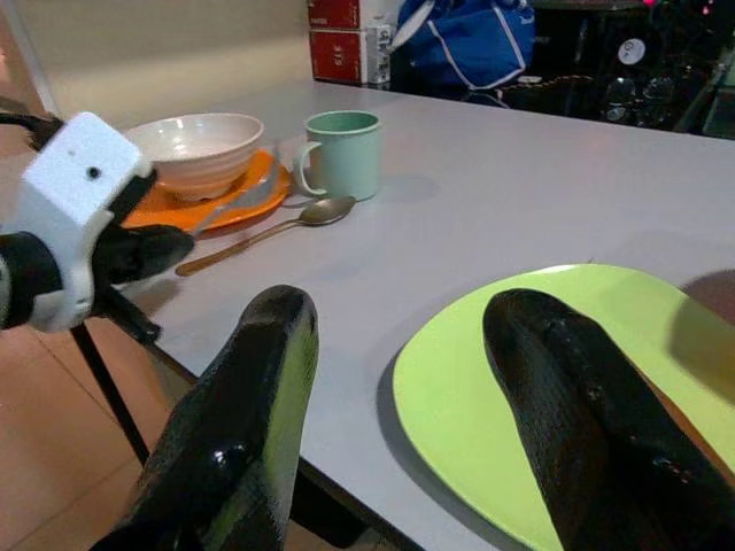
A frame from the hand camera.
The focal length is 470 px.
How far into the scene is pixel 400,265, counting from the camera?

38.8 cm

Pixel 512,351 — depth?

8.8 cm

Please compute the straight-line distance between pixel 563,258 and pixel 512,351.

32.3 cm

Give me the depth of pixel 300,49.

102.0 cm

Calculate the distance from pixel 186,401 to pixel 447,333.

24.5 cm

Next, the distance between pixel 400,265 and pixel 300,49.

81.3 cm

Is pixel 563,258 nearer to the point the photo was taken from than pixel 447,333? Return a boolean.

False

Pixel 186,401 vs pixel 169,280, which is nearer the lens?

Pixel 186,401

